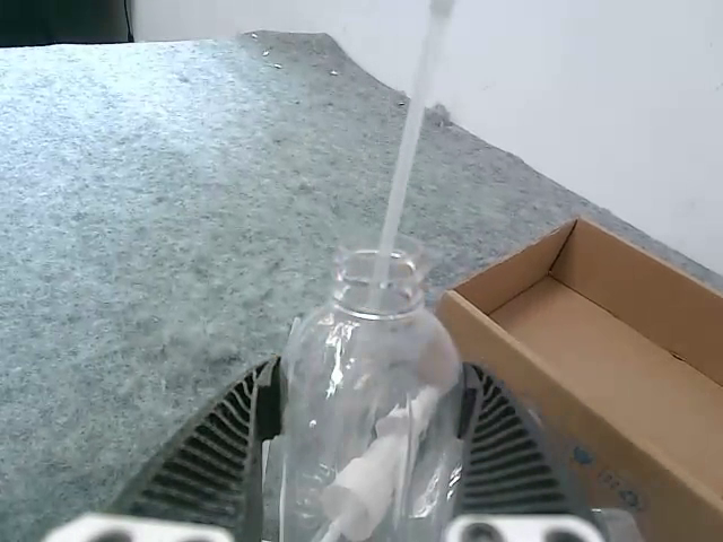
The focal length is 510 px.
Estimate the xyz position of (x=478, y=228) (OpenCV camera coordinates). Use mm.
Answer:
(85, -35, 408)

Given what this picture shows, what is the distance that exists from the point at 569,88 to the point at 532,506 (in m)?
0.462

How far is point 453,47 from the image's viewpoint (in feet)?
1.784

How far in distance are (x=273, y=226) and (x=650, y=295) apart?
25.2cm

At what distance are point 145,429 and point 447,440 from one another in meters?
0.156

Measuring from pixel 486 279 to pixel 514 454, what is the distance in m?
0.207

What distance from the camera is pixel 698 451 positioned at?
276 mm

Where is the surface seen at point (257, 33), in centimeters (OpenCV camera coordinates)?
(-14.8, -30.7, 65.6)

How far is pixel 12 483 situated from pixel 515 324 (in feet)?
0.881

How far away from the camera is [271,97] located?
51.3cm

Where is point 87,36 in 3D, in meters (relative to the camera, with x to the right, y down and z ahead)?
(-0.599, -0.496, 1.072)

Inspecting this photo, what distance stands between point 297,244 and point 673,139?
0.318 metres

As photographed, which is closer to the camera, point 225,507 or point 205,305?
point 225,507

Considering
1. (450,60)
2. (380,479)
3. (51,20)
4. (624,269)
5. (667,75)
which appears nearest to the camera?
(380,479)

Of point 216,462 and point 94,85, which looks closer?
point 216,462

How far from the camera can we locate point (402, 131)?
51.8cm

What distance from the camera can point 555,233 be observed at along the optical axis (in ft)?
1.084

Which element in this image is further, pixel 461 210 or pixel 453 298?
pixel 461 210

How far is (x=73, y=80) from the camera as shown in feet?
1.487

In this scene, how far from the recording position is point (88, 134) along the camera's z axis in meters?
0.390

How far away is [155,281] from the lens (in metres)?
0.288

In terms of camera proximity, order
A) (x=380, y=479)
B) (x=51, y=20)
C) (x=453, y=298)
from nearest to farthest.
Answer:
(x=380, y=479) < (x=453, y=298) < (x=51, y=20)

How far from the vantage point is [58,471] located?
0.202 metres
